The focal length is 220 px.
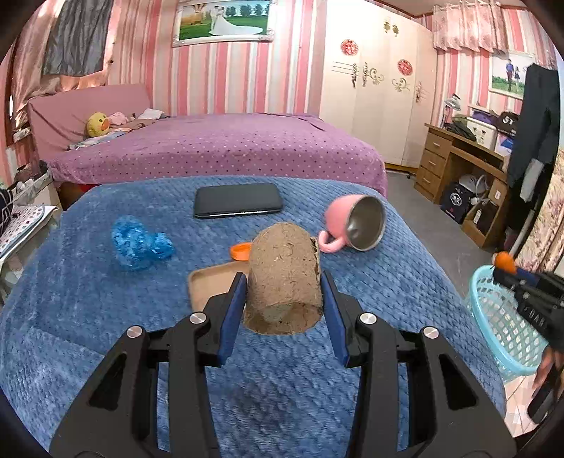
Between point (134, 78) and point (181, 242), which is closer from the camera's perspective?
point (181, 242)

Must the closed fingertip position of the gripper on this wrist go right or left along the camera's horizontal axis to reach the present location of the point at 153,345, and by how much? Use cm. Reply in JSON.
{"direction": "left", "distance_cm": 4.7}

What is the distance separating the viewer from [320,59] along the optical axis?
1928 mm

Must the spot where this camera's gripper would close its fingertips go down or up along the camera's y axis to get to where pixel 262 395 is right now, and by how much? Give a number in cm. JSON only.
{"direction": "down", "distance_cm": 10.6}

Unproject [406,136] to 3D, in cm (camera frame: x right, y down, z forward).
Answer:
(158.5, -111.4, 227.5)

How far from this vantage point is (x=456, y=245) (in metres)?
1.21

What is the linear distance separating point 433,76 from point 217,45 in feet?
9.28

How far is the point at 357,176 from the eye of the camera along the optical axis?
1.03 m

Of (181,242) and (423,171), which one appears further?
(423,171)

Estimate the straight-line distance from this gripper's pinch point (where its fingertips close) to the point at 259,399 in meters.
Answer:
0.11

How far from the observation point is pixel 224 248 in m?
0.29

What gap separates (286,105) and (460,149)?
214.5 cm

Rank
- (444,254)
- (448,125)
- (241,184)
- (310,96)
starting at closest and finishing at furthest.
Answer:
(241,184) < (444,254) < (448,125) < (310,96)

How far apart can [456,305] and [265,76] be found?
2.95 m

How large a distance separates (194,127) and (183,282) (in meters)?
1.43

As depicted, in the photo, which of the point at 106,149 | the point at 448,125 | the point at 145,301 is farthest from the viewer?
the point at 448,125

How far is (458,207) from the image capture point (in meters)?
1.48

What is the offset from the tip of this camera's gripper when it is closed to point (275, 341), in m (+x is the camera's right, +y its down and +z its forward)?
(-0.005, 0.076, 0.054)

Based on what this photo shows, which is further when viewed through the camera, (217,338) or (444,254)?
(444,254)

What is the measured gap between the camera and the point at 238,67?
2222 mm

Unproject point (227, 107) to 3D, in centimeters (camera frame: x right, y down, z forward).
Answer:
(-70.7, -152.9, 250.6)

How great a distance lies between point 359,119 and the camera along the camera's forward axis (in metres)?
2.16

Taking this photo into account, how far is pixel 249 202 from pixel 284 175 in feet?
2.20

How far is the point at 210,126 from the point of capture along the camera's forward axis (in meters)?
1.30

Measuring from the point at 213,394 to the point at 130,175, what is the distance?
1114 mm

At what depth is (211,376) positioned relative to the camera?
14.7cm

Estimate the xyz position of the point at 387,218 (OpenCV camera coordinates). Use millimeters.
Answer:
(199, -10, 376)
